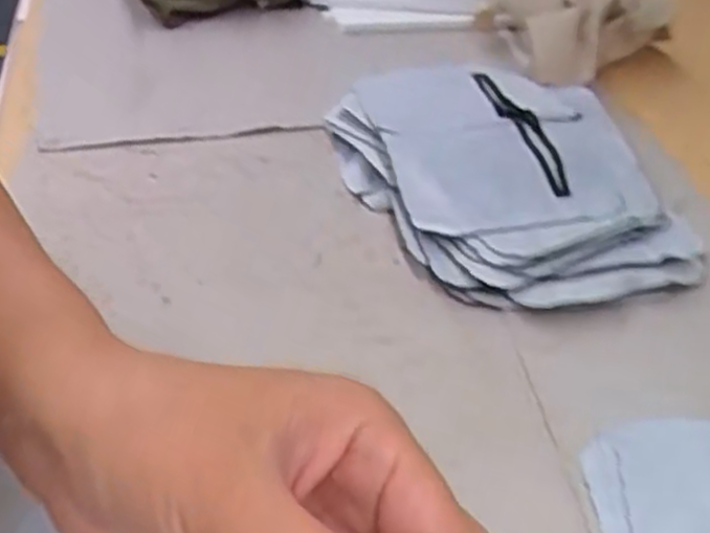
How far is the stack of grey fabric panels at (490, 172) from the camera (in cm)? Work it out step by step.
Opposite edges: (325, 119), (702, 278)
Actual span ≈ 26.5 cm
Span in pixels = √((702 - 325)² + (278 - 119)²) = 409 px
Focal length ≈ 810 px
Depth = focal length · actual span / span in pixels = 810 · 26.5 / 409 = 52.5 cm
